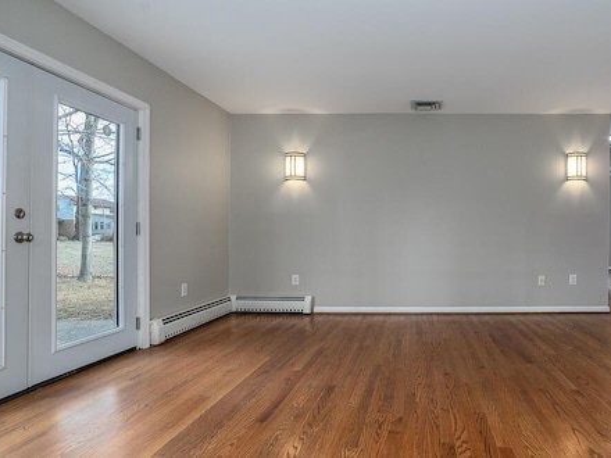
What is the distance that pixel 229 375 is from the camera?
9.44 ft

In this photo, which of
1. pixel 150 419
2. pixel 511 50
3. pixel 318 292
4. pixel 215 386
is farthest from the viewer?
pixel 318 292

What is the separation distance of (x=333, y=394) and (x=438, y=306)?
125 inches

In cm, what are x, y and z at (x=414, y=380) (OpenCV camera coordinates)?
(67, 94, 282)

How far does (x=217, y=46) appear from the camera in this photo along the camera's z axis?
11.1 feet

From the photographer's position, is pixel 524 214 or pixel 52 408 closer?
pixel 52 408

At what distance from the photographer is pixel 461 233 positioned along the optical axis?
5.42 meters

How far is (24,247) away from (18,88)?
0.88m

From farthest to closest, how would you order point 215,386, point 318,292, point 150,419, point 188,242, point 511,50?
1. point 318,292
2. point 188,242
3. point 511,50
4. point 215,386
5. point 150,419

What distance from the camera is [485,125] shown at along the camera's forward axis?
17.9 ft

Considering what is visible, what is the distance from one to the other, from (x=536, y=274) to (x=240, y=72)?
4.06 metres

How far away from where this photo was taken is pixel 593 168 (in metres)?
5.44

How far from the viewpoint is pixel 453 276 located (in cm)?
540

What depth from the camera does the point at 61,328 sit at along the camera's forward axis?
8.89ft

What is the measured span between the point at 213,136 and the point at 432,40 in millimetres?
2504

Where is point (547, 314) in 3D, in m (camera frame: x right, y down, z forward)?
(2.74, 0.97, 5.30)

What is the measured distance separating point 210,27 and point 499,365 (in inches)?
121

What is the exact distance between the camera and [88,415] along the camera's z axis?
2152 millimetres

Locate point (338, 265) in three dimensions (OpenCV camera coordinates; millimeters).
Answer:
(378, 438, 5373)

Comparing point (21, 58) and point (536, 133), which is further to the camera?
point (536, 133)

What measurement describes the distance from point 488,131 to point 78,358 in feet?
16.0

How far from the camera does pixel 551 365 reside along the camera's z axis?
127 inches

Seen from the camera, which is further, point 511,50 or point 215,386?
point 511,50
